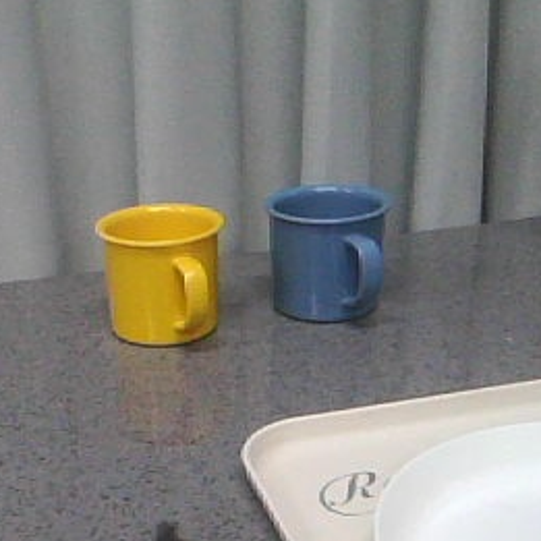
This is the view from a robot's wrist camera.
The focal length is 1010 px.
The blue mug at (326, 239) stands 6.8 cm high.
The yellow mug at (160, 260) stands 6.8 cm high.
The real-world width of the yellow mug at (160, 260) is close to 6.8 cm.
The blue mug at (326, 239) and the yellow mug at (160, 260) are 10.3 cm apart.
